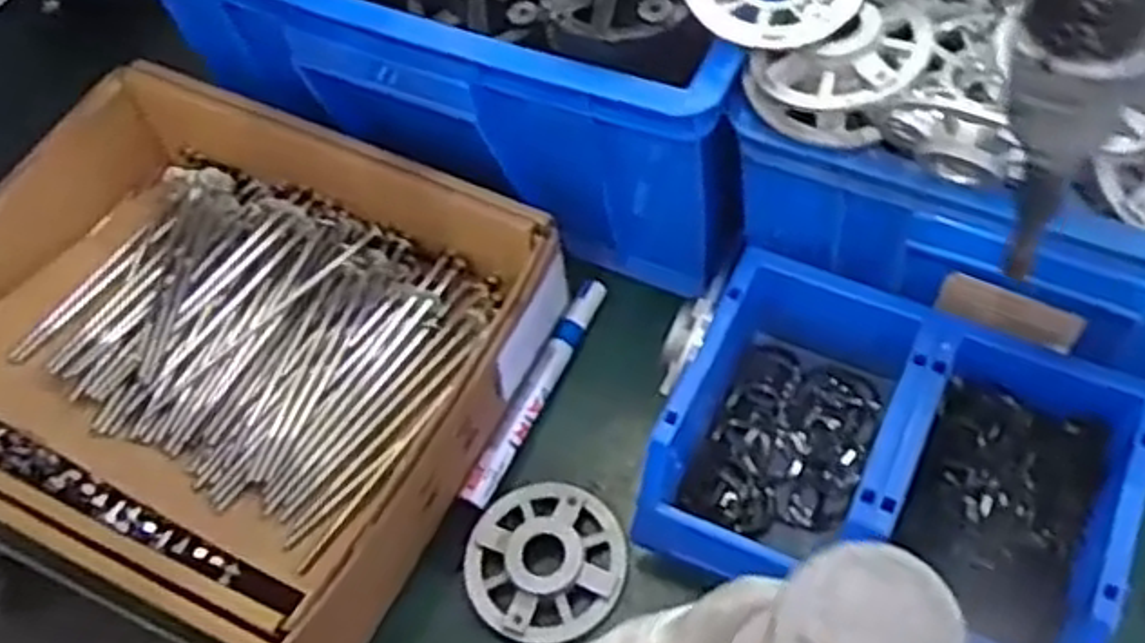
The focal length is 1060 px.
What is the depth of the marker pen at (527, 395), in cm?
57.9
